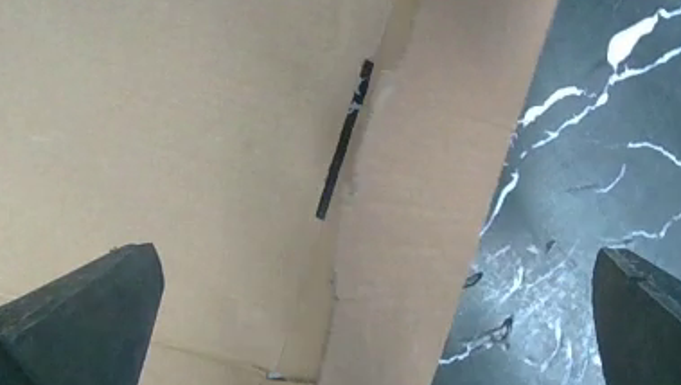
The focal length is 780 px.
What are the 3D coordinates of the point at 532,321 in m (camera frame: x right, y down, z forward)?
(0.072, 0.048, 0.285)

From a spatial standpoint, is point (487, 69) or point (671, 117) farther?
point (671, 117)

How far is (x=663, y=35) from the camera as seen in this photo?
0.294 metres

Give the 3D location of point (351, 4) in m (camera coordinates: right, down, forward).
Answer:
(0.004, -0.069, 0.284)

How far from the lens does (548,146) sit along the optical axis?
29.3cm

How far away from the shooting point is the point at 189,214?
11.70 inches

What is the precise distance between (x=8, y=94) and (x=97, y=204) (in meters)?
0.053

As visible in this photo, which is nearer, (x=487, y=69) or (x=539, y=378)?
(x=487, y=69)

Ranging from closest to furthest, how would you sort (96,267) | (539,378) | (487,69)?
(96,267)
(487,69)
(539,378)

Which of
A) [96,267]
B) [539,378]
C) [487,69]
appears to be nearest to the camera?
[96,267]

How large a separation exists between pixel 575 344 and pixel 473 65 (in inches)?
4.86

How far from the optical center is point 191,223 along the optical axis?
29.7 centimetres

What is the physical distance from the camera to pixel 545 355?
0.282 m

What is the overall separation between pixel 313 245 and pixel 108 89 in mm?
95

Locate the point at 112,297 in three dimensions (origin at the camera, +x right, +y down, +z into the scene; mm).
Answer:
(-36, 17, 130)

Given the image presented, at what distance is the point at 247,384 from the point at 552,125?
150 millimetres

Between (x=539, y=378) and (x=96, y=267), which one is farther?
(x=539, y=378)

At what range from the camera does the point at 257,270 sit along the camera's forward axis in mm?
296

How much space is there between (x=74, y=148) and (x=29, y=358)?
0.685ft

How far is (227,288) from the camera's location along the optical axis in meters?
0.296

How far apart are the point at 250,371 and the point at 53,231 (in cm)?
9.0

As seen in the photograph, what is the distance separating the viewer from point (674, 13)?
0.295 metres

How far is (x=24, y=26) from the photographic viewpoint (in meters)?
0.298
